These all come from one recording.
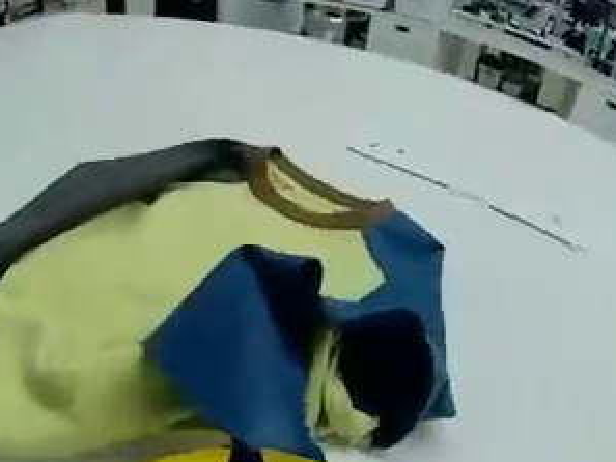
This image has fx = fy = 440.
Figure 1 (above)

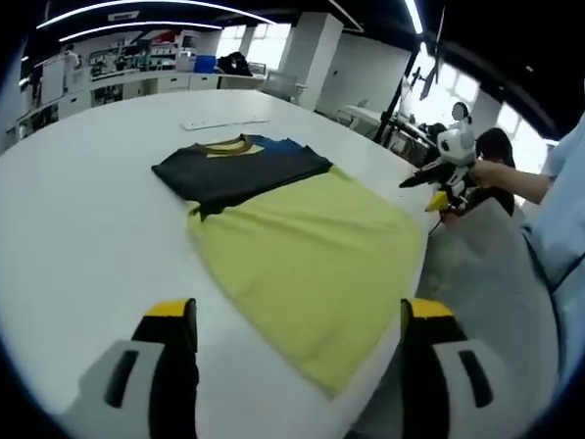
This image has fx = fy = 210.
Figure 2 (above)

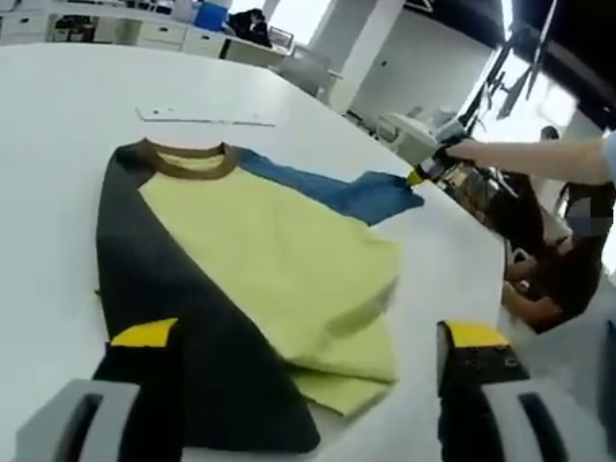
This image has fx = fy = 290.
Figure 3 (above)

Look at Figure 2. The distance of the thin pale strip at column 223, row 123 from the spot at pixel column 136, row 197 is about 0.37 m.
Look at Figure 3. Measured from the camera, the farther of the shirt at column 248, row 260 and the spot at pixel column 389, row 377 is the shirt at column 248, row 260.
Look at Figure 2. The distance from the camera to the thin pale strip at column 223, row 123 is 0.51 m.
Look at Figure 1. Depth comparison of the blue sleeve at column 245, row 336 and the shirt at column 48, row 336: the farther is the shirt.
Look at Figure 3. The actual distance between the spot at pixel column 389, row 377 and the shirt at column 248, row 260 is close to 0.16 m.
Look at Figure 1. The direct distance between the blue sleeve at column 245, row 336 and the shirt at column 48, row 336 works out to 0.11 m.
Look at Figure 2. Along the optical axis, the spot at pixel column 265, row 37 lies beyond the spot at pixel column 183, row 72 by 2.17 m.
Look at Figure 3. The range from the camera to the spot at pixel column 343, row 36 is 3.65 m.
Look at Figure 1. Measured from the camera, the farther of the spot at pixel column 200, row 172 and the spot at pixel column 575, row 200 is the spot at pixel column 575, row 200.
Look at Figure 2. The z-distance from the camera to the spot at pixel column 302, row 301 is 0.19 m.
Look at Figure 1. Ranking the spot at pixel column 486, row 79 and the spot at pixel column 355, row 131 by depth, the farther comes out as the spot at pixel column 486, row 79.
